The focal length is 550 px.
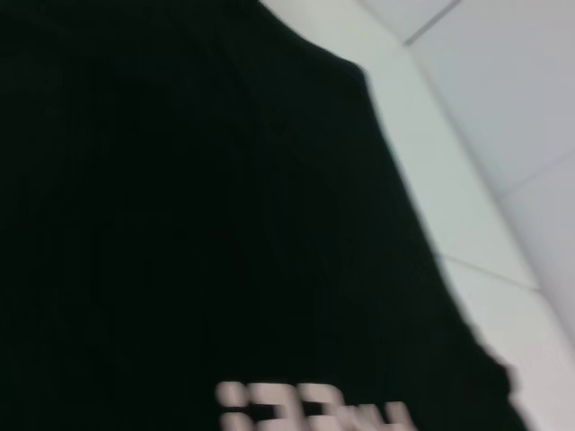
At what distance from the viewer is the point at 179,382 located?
0.253 metres

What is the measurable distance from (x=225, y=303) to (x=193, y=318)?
2.8 centimetres

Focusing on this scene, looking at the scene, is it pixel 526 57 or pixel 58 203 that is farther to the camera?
pixel 526 57

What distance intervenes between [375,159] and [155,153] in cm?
32.8

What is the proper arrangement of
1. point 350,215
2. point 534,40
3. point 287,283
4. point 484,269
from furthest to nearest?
1. point 534,40
2. point 484,269
3. point 350,215
4. point 287,283

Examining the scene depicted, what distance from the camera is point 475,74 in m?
0.945

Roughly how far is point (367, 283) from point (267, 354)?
153mm

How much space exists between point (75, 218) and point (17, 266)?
4.2 cm

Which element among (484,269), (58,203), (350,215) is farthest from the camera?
(484,269)

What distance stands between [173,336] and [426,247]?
1.205 feet

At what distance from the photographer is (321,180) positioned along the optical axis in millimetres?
481

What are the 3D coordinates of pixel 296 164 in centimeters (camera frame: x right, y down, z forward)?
(1.2, -4.5, 46.2)

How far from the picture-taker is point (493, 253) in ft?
2.475

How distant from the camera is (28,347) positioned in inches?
8.32

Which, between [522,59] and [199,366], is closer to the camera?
[199,366]

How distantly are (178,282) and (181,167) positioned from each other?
8.8 centimetres

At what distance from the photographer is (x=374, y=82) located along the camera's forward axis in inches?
30.50

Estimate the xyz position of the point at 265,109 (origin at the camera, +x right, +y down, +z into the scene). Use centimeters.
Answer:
(-1.4, -9.4, 47.4)

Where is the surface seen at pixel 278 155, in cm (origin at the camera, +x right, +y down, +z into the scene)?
(-0.2, -5.1, 44.8)

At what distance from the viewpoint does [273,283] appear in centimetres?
34.8

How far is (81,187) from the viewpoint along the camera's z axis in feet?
0.906

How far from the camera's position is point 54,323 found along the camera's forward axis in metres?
0.224

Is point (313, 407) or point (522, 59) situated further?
point (522, 59)
